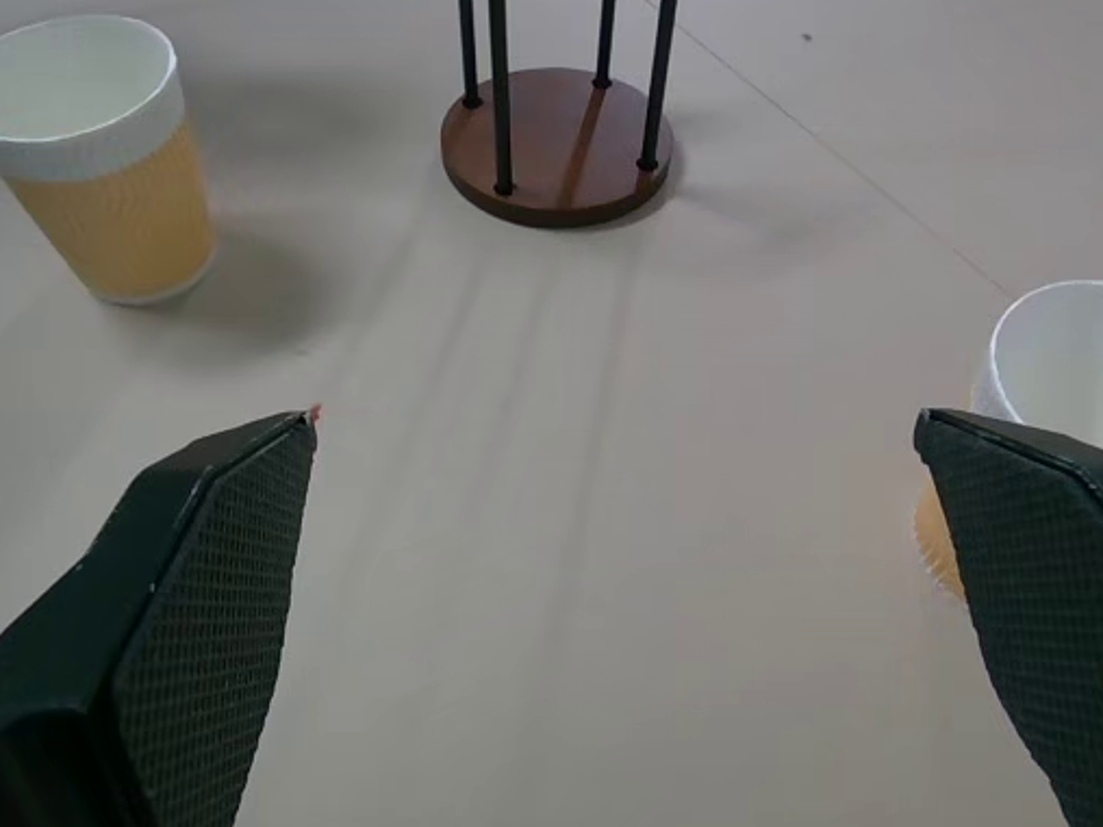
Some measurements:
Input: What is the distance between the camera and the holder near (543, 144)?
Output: 37.9 centimetres.
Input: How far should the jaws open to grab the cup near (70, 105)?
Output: 6.6 centimetres.
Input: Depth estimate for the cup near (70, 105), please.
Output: 31.0 centimetres.
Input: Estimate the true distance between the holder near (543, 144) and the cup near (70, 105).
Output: 18.6 centimetres.
